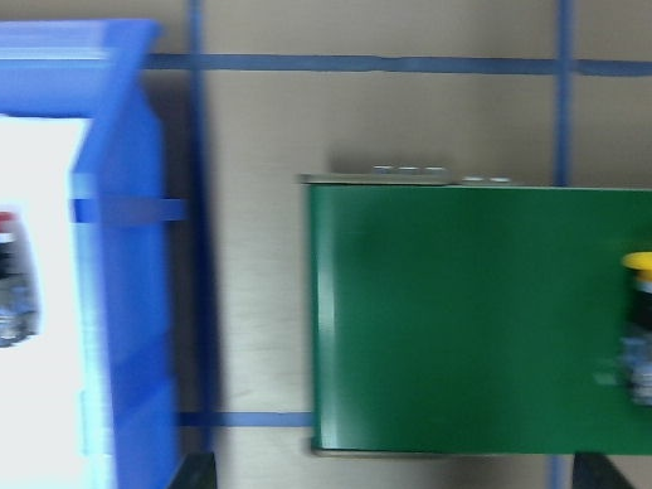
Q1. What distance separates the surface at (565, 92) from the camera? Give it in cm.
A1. 37.2 cm.

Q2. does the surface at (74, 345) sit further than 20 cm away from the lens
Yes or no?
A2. yes

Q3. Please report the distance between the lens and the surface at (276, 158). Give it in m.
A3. Maybe 0.383 m.

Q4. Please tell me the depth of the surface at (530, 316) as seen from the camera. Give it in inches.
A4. It's about 12.4 in away.

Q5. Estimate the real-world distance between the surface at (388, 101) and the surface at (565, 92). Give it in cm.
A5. It comes to 11.5 cm.

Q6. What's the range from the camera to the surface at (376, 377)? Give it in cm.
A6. The surface at (376, 377) sits about 32.6 cm away.

